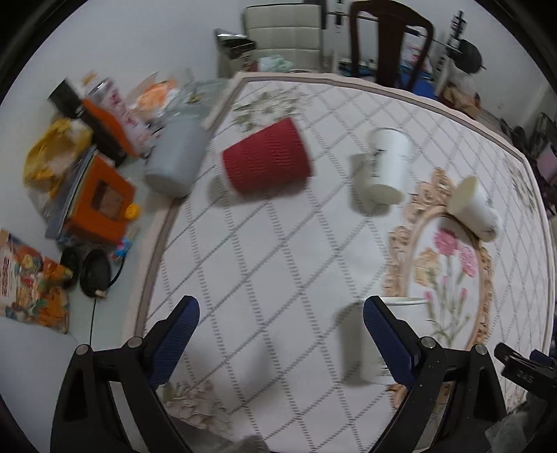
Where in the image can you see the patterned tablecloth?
[279,244]

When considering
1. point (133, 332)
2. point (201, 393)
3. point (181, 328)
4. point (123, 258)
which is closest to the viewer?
point (181, 328)

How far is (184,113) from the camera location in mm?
383

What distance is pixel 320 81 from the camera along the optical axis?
0.386 m

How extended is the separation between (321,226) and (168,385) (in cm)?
31.2

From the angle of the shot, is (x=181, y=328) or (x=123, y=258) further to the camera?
(x=123, y=258)

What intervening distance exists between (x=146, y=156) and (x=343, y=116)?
407 mm

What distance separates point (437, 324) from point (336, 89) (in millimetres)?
472

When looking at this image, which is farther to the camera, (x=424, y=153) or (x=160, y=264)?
(x=424, y=153)

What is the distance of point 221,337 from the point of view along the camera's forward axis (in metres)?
0.237

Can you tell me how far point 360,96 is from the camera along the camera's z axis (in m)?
0.359

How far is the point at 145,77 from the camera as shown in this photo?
0.393 metres

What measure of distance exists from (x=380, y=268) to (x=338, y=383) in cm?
15.2

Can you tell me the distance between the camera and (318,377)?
209 millimetres

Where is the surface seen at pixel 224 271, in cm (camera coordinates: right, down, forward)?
(-7.2, 4.6, 26.5)

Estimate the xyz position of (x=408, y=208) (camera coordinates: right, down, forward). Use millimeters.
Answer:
(186, -40, 268)

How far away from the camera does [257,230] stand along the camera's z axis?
0.917 feet

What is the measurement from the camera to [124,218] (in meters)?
0.306

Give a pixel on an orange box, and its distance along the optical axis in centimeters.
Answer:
(101, 199), 24.9 centimeters
